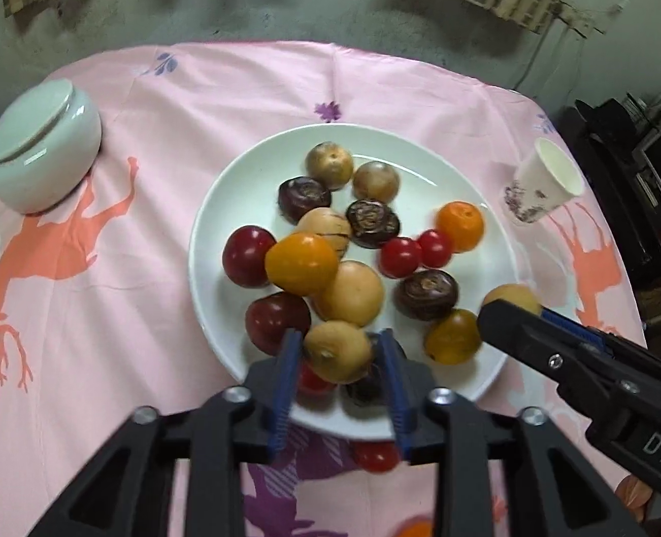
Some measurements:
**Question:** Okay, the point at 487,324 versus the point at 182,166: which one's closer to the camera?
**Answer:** The point at 487,324.

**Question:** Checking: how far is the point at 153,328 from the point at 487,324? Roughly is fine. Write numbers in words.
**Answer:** Two hundred two millimetres.

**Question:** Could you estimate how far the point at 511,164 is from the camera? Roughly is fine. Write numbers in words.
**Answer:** Three hundred thirty-eight millimetres.

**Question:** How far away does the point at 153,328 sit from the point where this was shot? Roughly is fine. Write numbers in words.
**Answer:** One hundred ninety millimetres.

